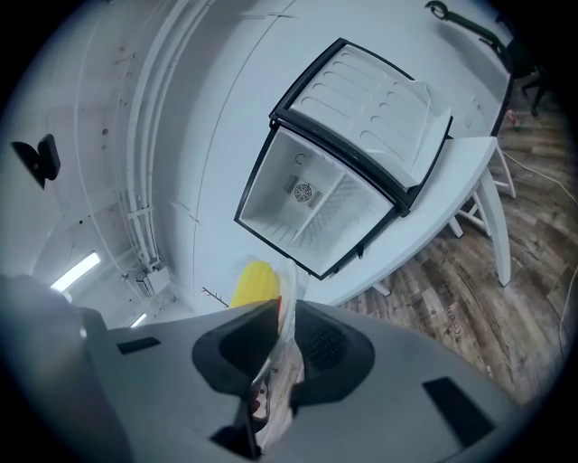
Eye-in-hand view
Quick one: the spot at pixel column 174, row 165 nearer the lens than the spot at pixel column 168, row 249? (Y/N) Y
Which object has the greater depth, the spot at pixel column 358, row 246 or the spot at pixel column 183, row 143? The spot at pixel column 183, row 143
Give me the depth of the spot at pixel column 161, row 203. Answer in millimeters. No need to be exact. 1737 mm
